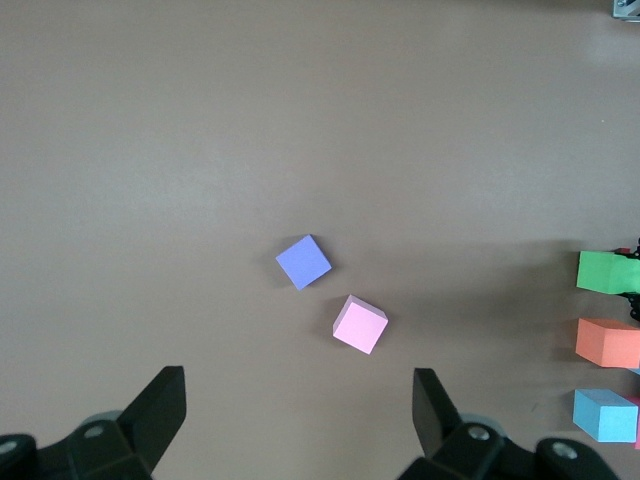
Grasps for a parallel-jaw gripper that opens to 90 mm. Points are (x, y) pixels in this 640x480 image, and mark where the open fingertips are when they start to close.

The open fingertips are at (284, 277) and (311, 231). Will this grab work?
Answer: Yes

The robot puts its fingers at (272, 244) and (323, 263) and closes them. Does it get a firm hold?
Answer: No

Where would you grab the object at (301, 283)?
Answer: [[283, 275], [325, 245]]

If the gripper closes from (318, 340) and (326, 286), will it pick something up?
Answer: No

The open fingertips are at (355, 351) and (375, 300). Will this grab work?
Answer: Yes

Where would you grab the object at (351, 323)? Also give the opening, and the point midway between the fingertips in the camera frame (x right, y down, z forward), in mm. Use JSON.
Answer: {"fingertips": [[347, 346], [365, 295]], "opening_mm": 86, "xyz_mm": [52, 121, 612]}

